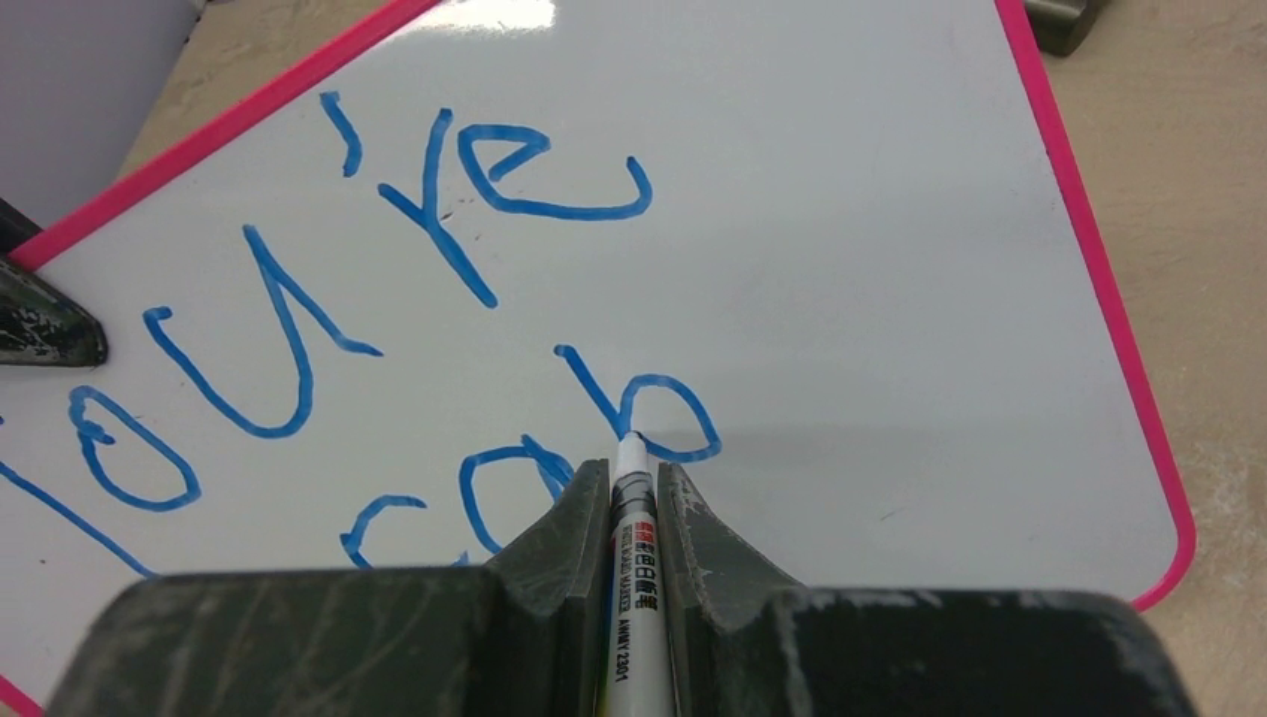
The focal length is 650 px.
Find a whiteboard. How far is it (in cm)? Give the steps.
Position in the image: (692, 220)
Edges: (111, 357), (1110, 276)
Span in pixels = √((1110 - 111)² + (357 - 276)²) = 1002 px
True span ≈ 25.9 cm
Distance = focal length · true span / span in pixels = 650 · 25.9 / 1002 = 16.8 cm
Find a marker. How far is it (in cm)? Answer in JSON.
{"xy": [644, 675], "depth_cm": 8.0}
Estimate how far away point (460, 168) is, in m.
0.158
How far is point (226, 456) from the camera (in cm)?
17.1
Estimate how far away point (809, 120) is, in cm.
15.6
